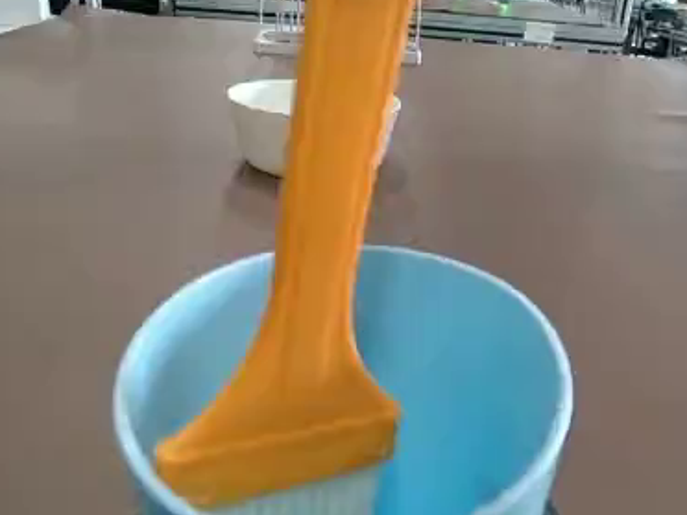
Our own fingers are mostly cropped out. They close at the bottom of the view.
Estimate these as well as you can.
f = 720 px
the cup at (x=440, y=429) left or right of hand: right
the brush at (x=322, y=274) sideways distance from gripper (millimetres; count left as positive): 1
